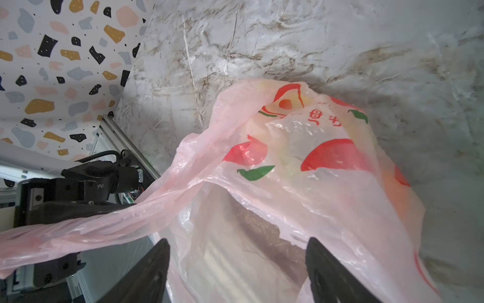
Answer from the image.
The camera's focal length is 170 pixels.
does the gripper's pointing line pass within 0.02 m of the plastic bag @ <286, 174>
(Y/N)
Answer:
N.
